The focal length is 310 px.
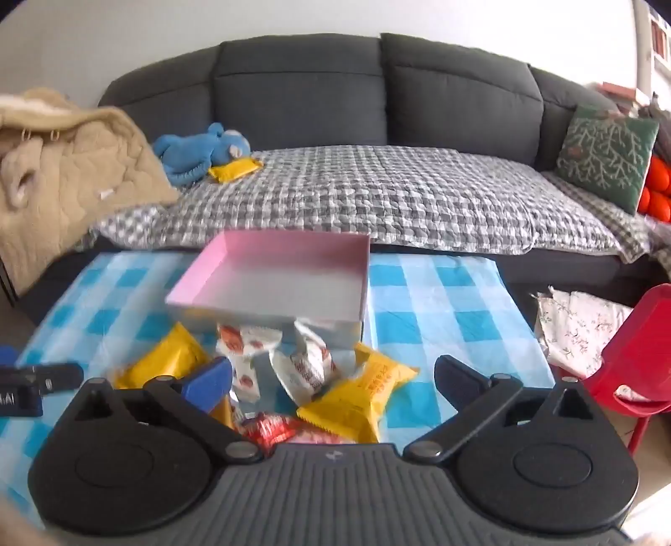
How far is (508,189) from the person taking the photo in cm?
61.2

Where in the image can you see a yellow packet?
(361, 395)

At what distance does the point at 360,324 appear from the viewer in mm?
306

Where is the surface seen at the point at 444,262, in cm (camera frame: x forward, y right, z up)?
(48.4, 18.1, 3.8)

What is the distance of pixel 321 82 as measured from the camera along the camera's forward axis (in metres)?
0.822

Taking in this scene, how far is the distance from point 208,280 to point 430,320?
0.322 meters

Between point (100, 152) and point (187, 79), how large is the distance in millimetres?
418

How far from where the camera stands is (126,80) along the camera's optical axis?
85.6 centimetres

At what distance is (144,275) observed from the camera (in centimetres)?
47.0

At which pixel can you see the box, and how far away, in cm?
(277,282), 44.0 cm

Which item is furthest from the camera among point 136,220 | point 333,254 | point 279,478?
point 136,220

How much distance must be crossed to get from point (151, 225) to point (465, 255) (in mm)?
609

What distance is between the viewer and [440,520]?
3.7cm

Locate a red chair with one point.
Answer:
[642,357]

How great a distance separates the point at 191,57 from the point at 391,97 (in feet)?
2.490

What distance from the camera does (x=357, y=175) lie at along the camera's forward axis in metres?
0.611

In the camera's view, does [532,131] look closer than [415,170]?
No

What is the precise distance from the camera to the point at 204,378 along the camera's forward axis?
0.102m

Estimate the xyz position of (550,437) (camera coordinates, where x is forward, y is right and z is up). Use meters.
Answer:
(0.051, 0.049, -0.034)

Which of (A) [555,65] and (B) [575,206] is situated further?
(A) [555,65]
